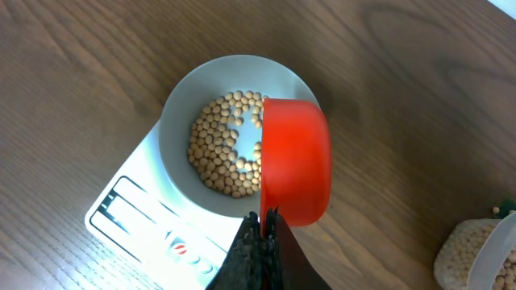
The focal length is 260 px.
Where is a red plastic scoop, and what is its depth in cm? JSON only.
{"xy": [296, 147], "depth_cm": 10.7}
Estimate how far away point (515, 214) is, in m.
0.212
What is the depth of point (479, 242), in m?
0.230
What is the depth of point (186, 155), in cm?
21.7
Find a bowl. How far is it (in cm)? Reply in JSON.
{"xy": [234, 72], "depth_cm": 20.9}
